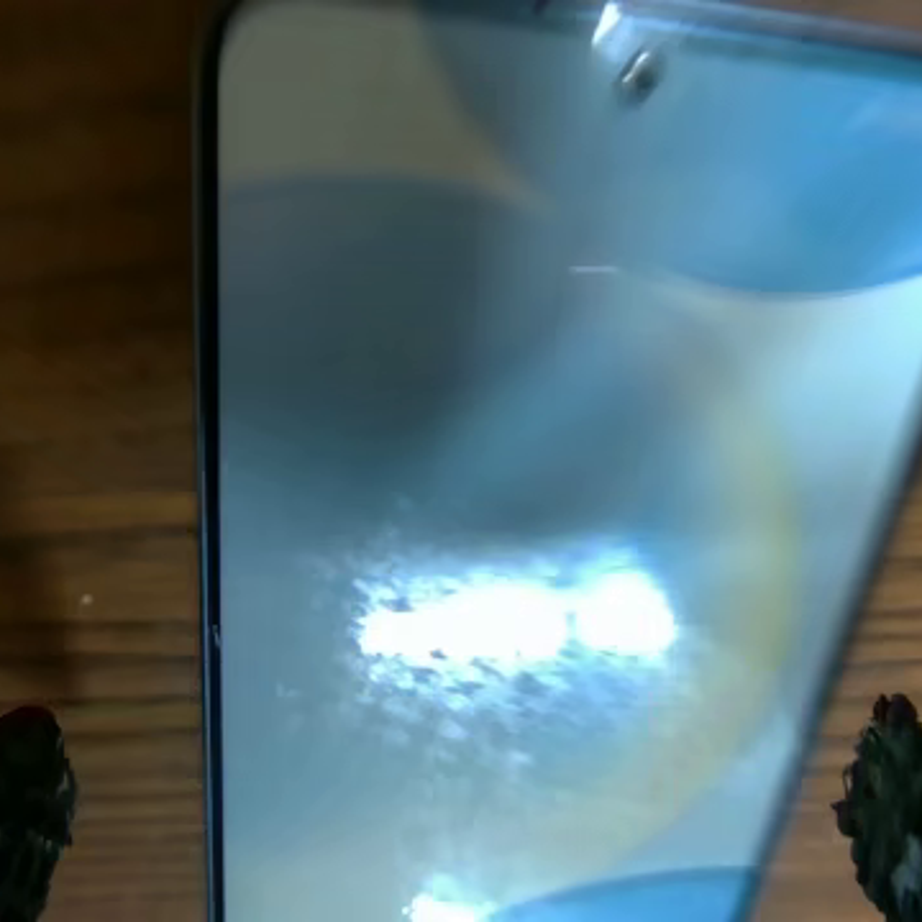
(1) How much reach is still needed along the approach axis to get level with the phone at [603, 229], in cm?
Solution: 1.4 centimeters
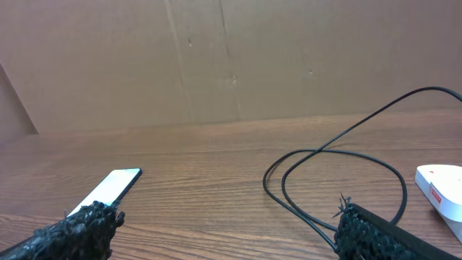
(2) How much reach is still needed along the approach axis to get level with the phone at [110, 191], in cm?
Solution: 28.0 centimeters
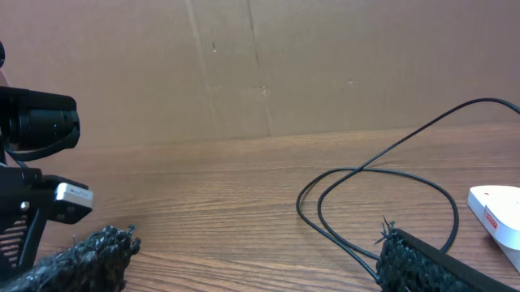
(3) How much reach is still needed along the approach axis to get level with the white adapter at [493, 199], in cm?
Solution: 17.1 centimeters
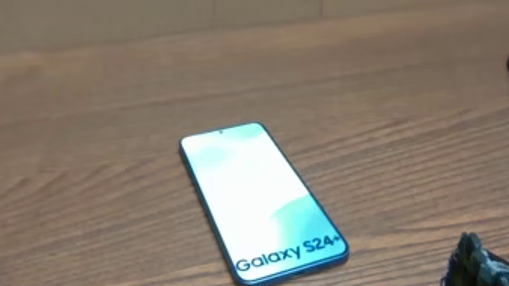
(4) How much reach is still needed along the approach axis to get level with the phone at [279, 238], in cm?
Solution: 17.1 centimeters
